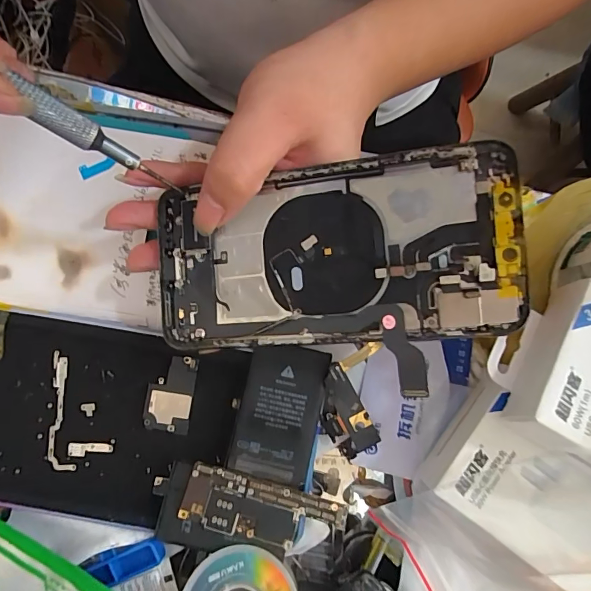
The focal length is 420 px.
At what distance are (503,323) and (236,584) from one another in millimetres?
165

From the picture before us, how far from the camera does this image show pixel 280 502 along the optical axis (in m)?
0.20

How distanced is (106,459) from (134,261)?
0.349 feet

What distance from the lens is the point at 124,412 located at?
0.734ft

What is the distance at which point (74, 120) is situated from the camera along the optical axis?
158 mm

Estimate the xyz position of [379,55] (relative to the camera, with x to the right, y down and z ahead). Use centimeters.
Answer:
(4.0, -11.5, 20.0)

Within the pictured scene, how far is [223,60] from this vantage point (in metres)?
0.38

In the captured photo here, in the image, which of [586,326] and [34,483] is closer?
[586,326]

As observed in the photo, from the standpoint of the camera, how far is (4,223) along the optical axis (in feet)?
0.79

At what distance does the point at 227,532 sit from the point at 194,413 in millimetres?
59

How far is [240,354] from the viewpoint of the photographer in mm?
221

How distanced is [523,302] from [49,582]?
0.799 ft

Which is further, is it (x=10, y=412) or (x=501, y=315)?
(x=10, y=412)

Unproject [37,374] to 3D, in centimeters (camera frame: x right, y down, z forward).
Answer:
(-13.9, 4.3, 22.6)

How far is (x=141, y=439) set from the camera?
221 millimetres

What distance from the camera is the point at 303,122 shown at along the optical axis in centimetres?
17.8

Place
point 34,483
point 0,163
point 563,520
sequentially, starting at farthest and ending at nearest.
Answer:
point 0,163 > point 34,483 > point 563,520

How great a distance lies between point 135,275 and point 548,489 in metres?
0.23

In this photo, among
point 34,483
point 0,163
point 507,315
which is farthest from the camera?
point 0,163

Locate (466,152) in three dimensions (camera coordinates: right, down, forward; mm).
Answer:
(68, -57, 167)

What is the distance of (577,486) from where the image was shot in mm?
181

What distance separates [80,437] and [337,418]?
137 mm
